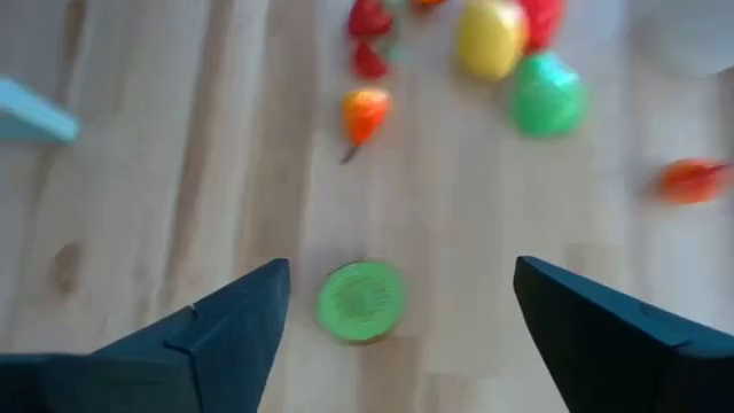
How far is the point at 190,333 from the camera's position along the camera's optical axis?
0.062 metres

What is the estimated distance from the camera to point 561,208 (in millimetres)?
254

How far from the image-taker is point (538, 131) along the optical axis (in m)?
0.256

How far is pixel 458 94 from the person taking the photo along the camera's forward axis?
0.267m

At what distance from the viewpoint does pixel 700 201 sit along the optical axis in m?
0.241

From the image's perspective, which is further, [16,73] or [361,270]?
[16,73]

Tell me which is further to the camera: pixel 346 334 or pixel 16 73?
pixel 16 73

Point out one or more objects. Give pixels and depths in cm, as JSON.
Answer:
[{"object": "green-faced half fruit", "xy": [361, 301], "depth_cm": 20.5}]

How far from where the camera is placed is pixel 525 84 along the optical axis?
0.837 feet

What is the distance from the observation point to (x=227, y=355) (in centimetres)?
6.9

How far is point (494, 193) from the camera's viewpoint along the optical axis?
0.255 metres

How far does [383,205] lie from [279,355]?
11.7 cm

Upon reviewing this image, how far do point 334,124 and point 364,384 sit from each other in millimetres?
173

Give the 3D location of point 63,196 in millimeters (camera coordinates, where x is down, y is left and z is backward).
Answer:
(-7, 210, -249)

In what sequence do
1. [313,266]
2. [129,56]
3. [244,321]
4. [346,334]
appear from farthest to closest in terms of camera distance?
1. [129,56]
2. [313,266]
3. [346,334]
4. [244,321]

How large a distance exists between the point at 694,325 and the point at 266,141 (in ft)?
0.795

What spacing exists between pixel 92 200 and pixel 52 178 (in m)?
0.033

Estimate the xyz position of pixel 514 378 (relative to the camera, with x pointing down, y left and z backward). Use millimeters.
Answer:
(109, -89, -235)
